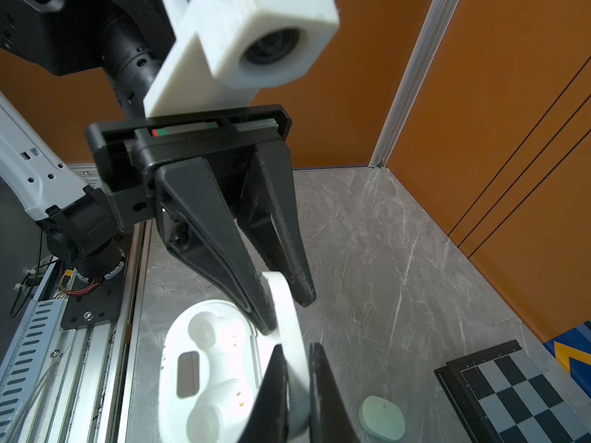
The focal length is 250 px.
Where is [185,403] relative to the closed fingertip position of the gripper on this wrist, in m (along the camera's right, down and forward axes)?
(-0.042, 0.017, 0.001)

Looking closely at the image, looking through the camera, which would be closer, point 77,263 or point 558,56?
point 77,263

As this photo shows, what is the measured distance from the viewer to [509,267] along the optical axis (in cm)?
54.8

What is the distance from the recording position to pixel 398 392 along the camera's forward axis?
0.384m

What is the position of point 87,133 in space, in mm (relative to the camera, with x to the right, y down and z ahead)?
(-86, -34, 103)

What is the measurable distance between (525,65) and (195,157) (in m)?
0.674

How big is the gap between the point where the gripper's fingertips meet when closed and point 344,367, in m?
0.352

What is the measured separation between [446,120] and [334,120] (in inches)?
11.85

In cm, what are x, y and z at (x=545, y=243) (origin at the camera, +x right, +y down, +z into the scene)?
(49.1, 4.1, 48.2)

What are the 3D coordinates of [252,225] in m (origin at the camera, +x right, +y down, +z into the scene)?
(-0.027, 0.002, 0.156)

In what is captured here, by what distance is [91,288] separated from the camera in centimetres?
40.8

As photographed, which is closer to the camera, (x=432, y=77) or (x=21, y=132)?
(x=21, y=132)

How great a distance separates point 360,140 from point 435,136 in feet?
0.729

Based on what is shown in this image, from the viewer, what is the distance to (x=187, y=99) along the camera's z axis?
114mm

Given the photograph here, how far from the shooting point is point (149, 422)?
31.9cm

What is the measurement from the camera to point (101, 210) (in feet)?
1.164

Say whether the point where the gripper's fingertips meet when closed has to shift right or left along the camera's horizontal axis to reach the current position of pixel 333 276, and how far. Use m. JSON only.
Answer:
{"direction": "right", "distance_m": 0.077}

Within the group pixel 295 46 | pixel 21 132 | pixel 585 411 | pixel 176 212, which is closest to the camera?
pixel 295 46

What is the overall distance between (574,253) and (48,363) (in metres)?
0.850

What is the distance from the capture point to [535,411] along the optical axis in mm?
362

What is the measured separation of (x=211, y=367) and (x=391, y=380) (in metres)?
0.389

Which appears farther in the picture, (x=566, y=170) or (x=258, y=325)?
(x=566, y=170)

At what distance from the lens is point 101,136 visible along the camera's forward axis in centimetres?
10.2

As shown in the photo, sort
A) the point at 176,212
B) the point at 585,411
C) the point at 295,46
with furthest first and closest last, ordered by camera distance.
the point at 585,411, the point at 176,212, the point at 295,46

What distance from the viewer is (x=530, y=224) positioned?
19.80 inches

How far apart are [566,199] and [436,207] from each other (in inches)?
10.88

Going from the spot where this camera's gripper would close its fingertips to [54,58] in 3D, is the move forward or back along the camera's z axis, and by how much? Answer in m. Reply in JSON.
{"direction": "forward", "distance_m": 0.050}
